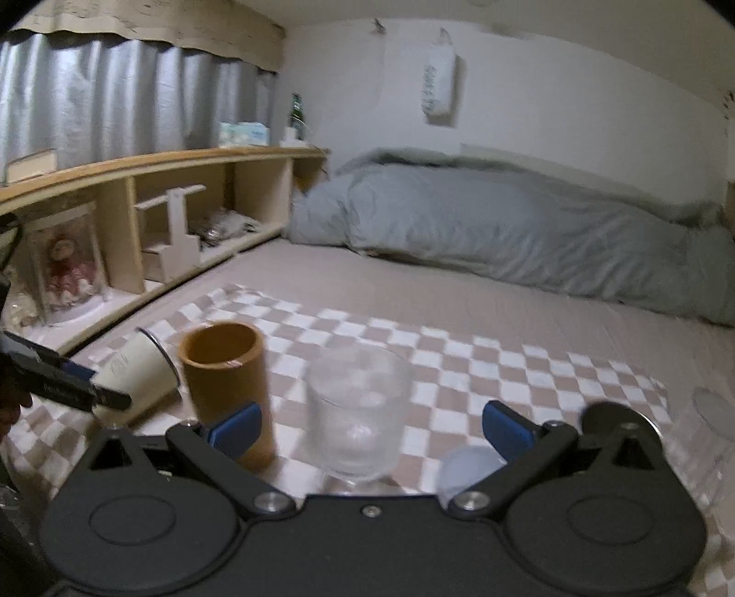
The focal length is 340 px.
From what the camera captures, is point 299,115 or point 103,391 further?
point 299,115

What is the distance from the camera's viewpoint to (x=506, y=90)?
109.6 cm

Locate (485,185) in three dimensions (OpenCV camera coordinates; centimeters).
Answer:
(39.2, -47.0, 110.5)

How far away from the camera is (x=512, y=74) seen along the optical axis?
3.459ft

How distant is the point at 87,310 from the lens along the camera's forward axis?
0.504 m

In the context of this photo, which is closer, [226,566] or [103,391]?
[226,566]

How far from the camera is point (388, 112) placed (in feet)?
4.110

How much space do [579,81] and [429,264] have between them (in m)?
1.072

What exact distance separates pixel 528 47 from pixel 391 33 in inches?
22.93

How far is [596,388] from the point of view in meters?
0.405

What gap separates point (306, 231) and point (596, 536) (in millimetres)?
1112

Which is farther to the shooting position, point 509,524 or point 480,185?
point 480,185

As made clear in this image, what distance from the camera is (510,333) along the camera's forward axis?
0.715 metres

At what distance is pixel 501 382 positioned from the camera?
418 mm

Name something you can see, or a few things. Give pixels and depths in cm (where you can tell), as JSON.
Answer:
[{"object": "dark metal cup", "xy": [616, 420]}, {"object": "clear glass", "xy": [710, 413]}, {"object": "small white cup", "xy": [464, 471], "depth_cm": 25.4}, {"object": "ribbed glass", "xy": [356, 411]}]

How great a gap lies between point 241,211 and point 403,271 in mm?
706

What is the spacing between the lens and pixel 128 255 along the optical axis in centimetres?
56.2

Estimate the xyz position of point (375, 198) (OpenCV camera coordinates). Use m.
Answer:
(0.000, -0.388, 1.062)
